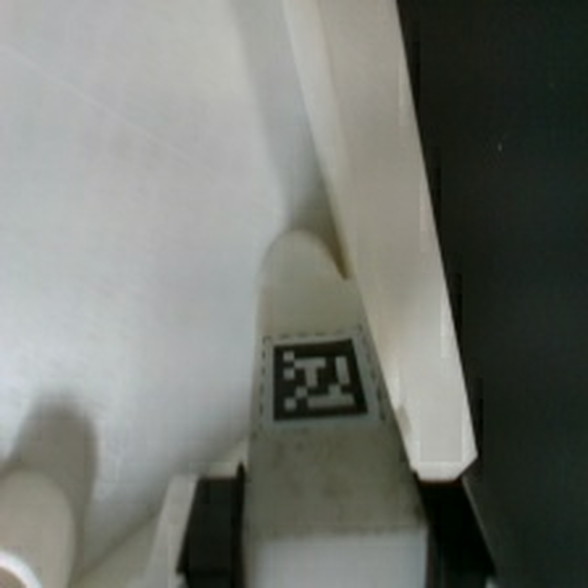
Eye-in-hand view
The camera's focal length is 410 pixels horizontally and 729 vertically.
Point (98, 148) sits 13.9 centimetres from the camera.
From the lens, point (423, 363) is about 14.2 centimetres away.
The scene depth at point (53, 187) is 14.0 centimetres.
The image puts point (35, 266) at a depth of 14.4 centimetres.
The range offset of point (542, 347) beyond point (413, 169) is 5.2 centimetres.
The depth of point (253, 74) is 14.1 centimetres.
